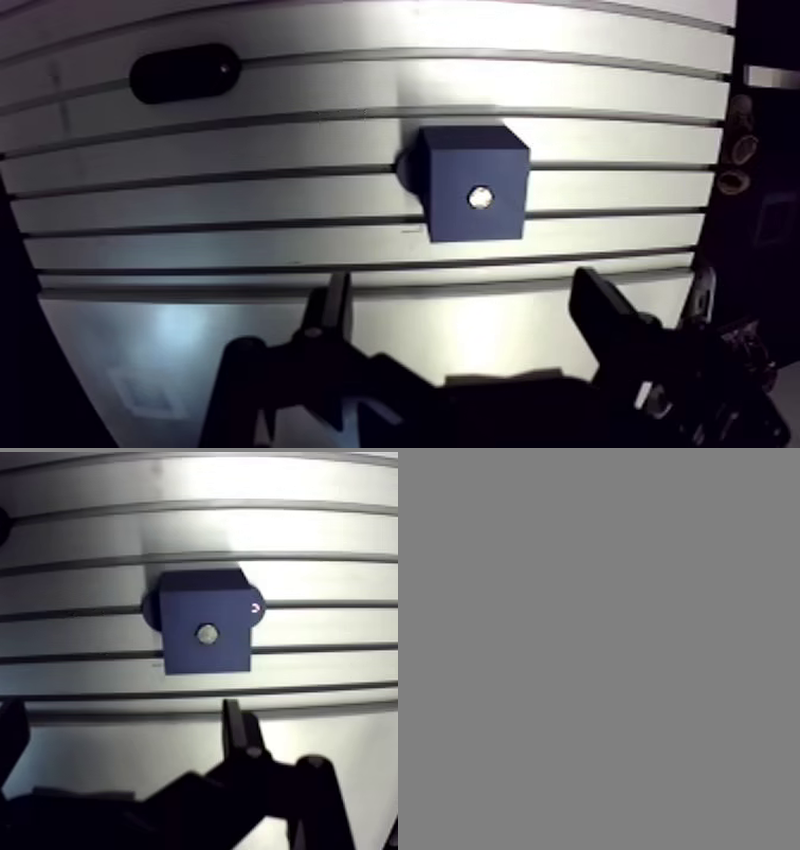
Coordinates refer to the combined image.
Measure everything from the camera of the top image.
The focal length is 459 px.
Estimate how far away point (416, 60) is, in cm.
35.3
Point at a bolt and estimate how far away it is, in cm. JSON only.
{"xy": [481, 196], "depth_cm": 33.3}
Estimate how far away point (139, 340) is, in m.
0.470
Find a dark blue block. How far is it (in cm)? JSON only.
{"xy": [453, 161], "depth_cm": 32.2}
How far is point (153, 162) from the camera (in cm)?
38.8
